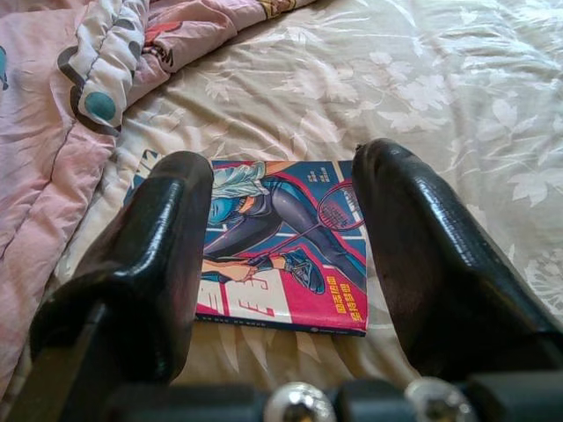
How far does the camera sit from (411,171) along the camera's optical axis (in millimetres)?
71

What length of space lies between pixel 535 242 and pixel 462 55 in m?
0.284

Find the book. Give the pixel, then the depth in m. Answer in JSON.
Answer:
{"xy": [281, 245], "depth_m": 0.281}

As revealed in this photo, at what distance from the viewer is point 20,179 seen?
0.300m

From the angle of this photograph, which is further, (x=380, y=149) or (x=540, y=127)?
(x=540, y=127)

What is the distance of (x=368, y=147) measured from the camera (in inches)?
3.53

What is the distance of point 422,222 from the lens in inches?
2.50

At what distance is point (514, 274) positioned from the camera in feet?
0.208

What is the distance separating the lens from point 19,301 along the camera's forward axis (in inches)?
10.09

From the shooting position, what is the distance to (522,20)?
50.6 centimetres

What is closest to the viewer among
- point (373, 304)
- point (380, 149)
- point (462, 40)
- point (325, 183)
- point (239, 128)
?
point (380, 149)

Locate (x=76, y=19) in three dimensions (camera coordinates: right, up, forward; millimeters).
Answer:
(-238, 222, 413)

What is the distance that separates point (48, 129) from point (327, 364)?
1.039 feet

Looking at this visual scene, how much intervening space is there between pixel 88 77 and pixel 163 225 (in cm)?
34.7

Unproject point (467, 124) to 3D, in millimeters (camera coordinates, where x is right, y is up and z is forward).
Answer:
(203, 89, 374)

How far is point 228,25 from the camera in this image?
18.14 inches

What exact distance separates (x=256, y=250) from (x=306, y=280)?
4.7 centimetres

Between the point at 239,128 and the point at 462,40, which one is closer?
the point at 239,128
